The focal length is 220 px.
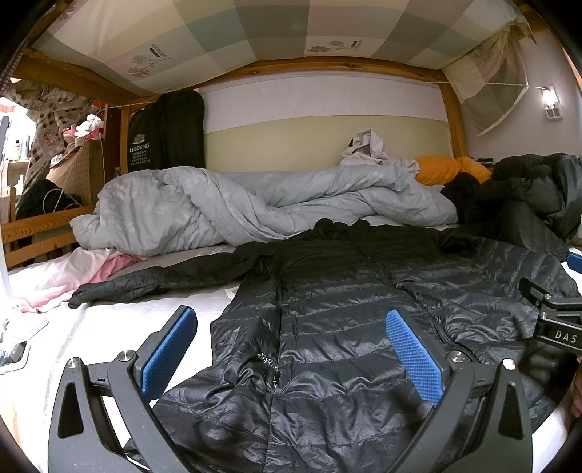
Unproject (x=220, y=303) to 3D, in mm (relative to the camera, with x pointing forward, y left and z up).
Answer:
(361, 118, -103)

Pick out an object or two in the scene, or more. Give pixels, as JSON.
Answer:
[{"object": "pink cloth", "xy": [73, 277]}]

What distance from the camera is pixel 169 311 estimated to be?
327 millimetres

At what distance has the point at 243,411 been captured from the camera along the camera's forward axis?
0.125 m

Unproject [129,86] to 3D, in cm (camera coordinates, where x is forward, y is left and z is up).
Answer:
(70.5, 81.6, 79.9)

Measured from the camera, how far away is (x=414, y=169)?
2.973ft

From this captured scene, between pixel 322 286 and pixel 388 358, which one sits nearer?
pixel 388 358

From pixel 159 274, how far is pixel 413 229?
0.662 m

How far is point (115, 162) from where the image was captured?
3.190 feet

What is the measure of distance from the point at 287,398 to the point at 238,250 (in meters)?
0.434

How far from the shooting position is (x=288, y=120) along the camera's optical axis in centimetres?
103.8

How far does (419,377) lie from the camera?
0.217 feet

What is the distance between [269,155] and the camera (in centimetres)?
107.7

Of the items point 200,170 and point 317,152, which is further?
point 317,152

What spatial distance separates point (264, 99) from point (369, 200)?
789 mm

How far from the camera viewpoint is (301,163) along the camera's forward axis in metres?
1.080

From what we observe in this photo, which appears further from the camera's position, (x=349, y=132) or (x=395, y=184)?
(x=349, y=132)

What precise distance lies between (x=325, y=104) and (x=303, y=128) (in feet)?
0.636
